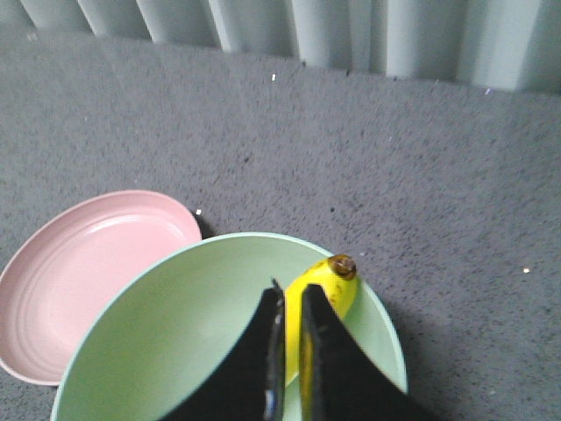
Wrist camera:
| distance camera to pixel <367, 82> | 21.7 inches |
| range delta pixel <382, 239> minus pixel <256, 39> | -10.2 inches |
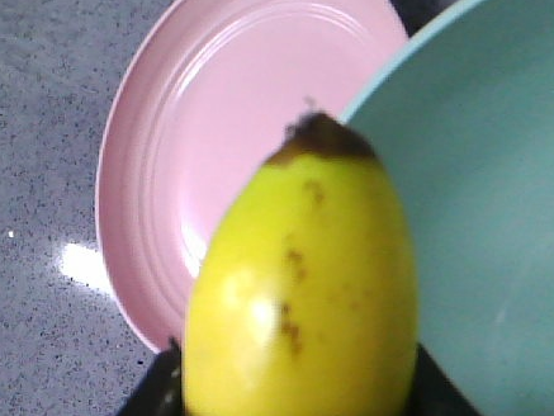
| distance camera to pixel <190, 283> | 12.5 inches |
